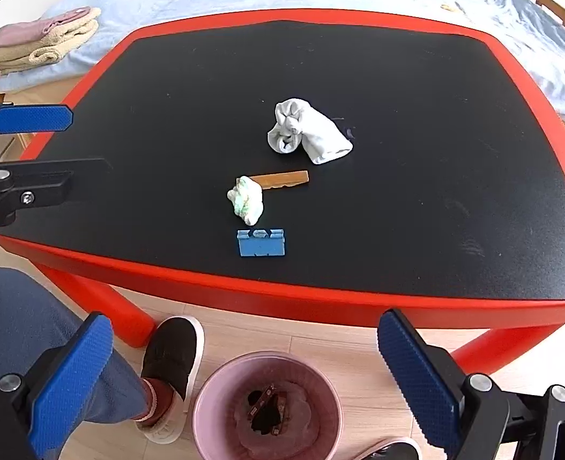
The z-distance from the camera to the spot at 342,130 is 307 mm.
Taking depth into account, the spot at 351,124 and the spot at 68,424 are 318 mm apart.
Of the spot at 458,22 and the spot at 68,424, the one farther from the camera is the spot at 458,22.
